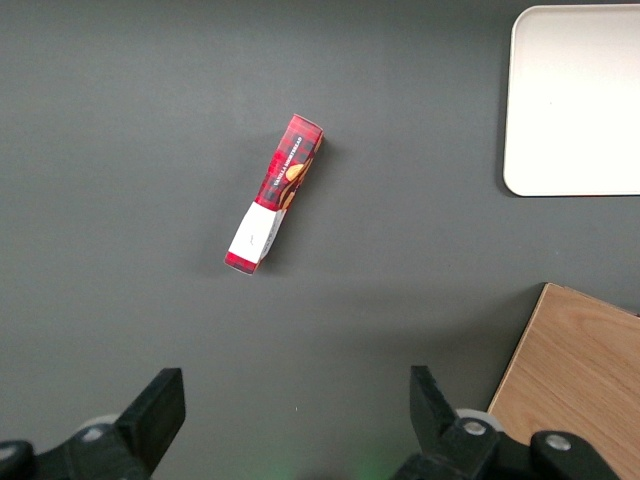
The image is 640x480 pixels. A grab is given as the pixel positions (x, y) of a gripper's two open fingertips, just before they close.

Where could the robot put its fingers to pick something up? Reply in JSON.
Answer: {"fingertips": [[254, 186], [291, 204]]}

